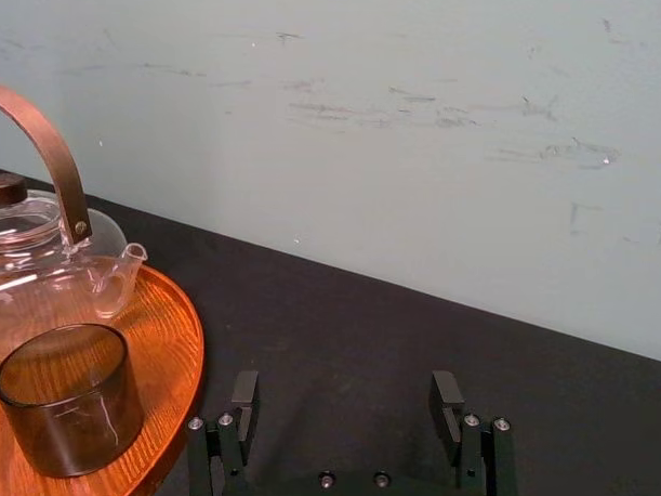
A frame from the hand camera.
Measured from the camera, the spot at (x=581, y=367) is 34.9 cm away.
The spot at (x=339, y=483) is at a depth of 12.1 cm.
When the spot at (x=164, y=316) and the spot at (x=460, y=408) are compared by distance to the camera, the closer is the spot at (x=460, y=408).
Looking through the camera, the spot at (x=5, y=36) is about 53.5 cm away.
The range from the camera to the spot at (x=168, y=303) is 38.9 cm.
